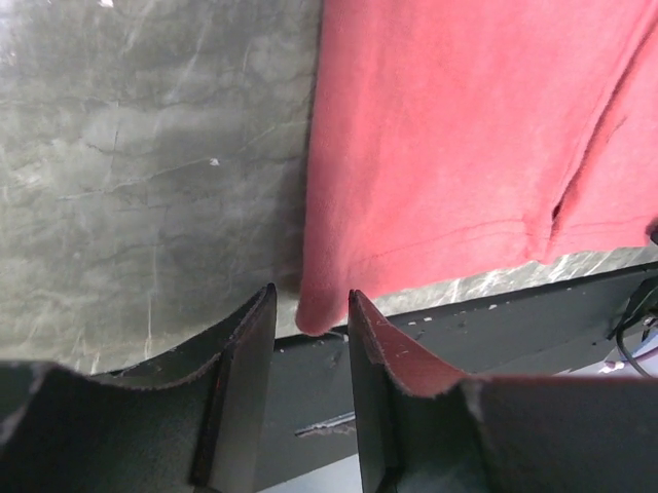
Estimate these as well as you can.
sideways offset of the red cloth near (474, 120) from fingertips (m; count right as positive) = +0.058
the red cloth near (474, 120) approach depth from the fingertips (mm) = 47
